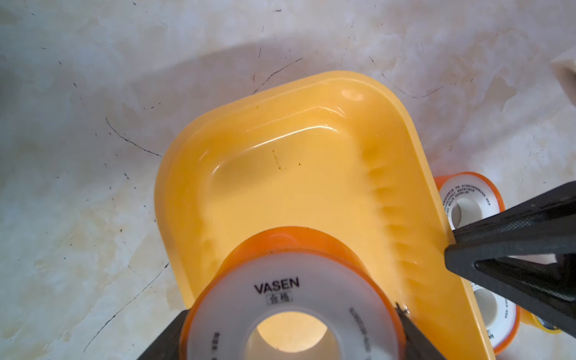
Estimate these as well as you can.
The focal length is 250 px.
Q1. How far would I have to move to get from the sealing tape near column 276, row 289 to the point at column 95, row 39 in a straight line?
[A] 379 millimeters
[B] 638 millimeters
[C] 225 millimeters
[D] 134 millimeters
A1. [C] 225 millimeters

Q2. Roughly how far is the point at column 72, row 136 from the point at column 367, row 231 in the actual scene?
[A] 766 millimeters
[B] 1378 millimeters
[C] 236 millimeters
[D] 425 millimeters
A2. [C] 236 millimeters

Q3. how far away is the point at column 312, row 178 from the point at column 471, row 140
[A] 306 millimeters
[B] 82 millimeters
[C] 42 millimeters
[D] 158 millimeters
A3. [D] 158 millimeters

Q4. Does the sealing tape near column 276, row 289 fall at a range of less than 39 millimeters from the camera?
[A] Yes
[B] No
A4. [B] No

